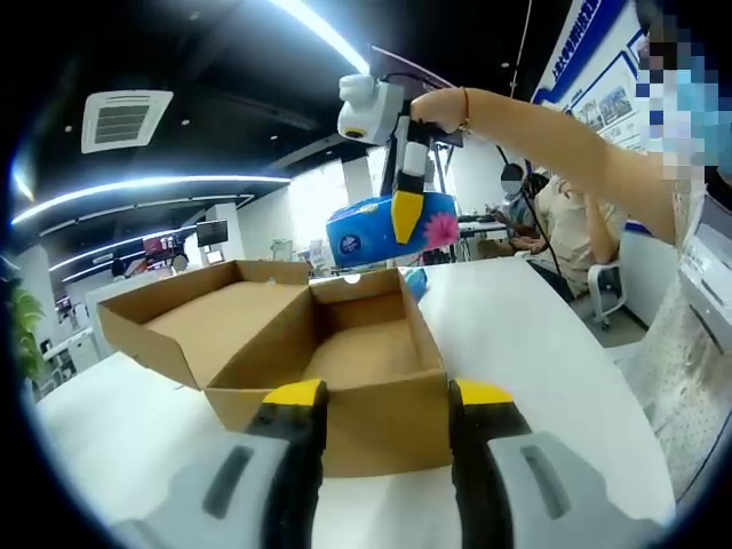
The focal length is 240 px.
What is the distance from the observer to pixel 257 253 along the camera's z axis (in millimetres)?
5293

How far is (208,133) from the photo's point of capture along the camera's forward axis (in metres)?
2.04

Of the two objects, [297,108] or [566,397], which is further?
[297,108]

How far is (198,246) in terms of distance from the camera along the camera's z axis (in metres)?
2.52

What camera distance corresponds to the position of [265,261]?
0.38m

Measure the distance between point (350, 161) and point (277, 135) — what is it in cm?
172.8

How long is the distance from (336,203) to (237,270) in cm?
450.8

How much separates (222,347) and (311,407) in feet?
0.40

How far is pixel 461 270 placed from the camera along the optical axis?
26.94 inches

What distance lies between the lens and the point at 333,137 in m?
3.70

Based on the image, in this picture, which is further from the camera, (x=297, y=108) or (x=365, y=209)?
(x=297, y=108)

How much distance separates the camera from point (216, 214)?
4.58m

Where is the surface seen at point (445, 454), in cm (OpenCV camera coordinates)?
(4.2, 11.8, 12.4)

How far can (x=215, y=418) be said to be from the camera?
0.637ft

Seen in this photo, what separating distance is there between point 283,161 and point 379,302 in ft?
15.37

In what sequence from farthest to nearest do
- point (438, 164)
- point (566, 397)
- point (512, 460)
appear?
1. point (438, 164)
2. point (566, 397)
3. point (512, 460)

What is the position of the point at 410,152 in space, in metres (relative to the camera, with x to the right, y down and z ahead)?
(0.026, -0.120, 0.209)

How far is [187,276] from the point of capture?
24.5 cm

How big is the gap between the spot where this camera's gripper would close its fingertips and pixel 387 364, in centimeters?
16.0

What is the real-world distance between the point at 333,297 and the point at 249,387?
23.5cm

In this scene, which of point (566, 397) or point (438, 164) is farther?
point (438, 164)

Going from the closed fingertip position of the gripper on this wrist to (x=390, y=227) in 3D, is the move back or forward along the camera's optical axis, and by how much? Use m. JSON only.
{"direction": "forward", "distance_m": 0.108}

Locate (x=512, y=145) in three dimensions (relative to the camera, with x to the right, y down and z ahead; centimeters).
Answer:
(16.0, -16.1, 23.1)

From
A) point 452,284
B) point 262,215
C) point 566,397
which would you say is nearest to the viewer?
point 566,397

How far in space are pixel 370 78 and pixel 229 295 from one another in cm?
33.3

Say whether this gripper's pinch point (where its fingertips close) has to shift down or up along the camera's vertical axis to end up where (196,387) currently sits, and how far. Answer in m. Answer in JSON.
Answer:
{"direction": "down", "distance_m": 0.030}

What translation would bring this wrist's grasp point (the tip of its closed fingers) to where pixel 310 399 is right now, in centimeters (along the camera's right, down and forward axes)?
(-2.8, 0.1, -3.5)
